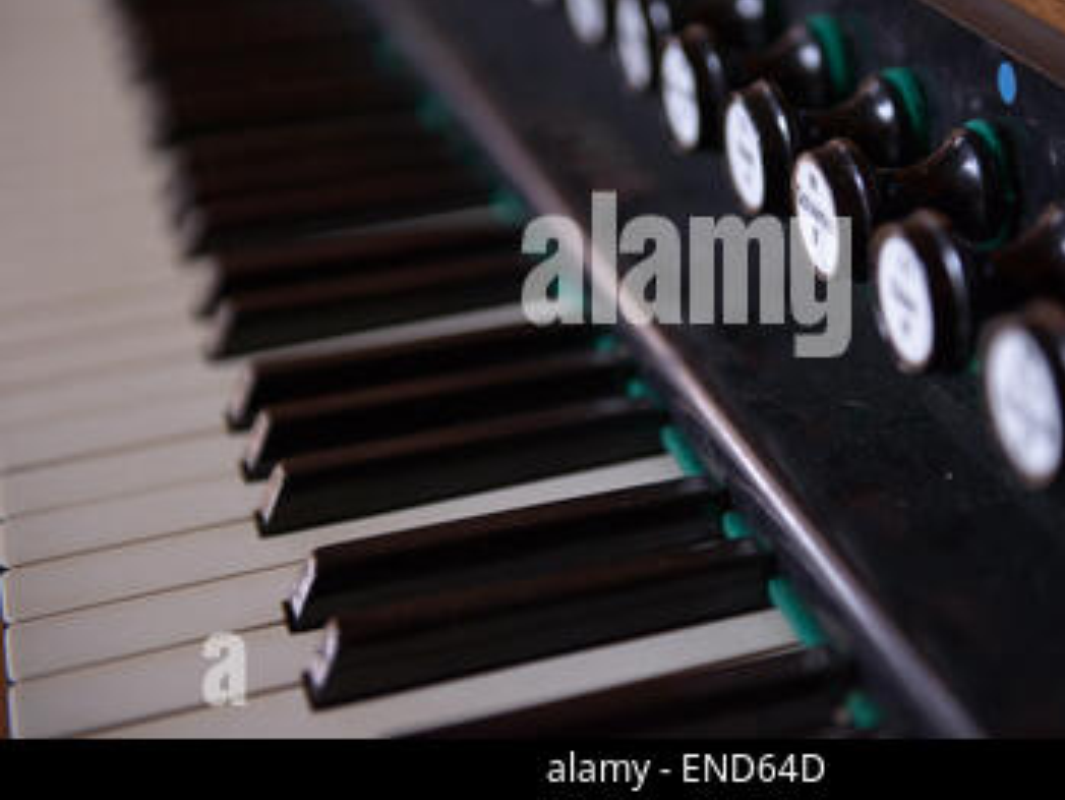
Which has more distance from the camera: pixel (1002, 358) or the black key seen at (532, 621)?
black key seen at (532, 621)
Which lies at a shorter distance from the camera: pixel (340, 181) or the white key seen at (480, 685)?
white key seen at (480, 685)
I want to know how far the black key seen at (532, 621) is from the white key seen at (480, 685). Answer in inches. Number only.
0.6
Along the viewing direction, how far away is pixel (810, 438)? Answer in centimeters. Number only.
44.8
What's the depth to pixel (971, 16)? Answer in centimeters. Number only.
41.7
